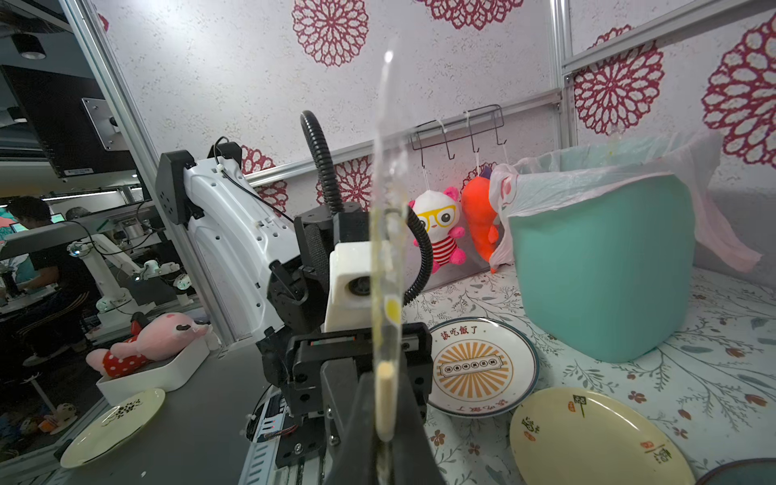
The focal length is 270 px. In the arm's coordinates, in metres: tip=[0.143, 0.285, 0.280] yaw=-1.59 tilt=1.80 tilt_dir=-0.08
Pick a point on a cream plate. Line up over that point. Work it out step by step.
Cream plate: pixel (580, 438)
Where the gripper would land: below the picture
Offset right in the picture ≈ 0.160 m
Offset up in the picture ≈ 0.173 m
Picture right, in the arm's axes = (cos(yaw), sin(yaw)) = (cos(-1.59), sin(-1.59)) = (-0.019, -1.000)
Picture up, in the arm's axes = (-sin(yaw), cos(yaw)) = (1.000, -0.019)
Move = offset right × picture right + offset up × picture up = 0.160 × (-0.019, -1.000) + 0.173 × (1.000, -0.019) = (0.170, -0.163) m
Goal = tip + move = (0.143, 0.285) + (0.170, -0.163) = (0.313, 0.122) m
Distance to move = √(0.170² + (-0.163)²) = 0.236 m
Lined up to begin with (within 0.02 m)? 0.236 ≥ 0.02, so no
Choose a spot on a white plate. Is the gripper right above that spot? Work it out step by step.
White plate: pixel (486, 362)
Where the gripper would land: below the picture
Offset right in the picture ≈ 0.100 m
Offset up in the picture ≈ 0.304 m
Picture right, in the arm's axes = (cos(yaw), sin(yaw)) = (cos(-1.59), sin(-1.59)) = (-0.019, -1.000)
Picture up, in the arm's axes = (-sin(yaw), cos(yaw)) = (1.000, -0.019)
Move = offset right × picture right + offset up × picture up = 0.100 × (-0.019, -1.000) + 0.304 × (1.000, -0.019) = (0.302, -0.106) m
Goal = tip + move = (0.143, 0.285) + (0.302, -0.106) = (0.445, 0.179) m
Distance to move = √(0.302² + (-0.106)²) = 0.320 m
Lined up (within 0.02 m)? 0.320 ≥ 0.02, so no
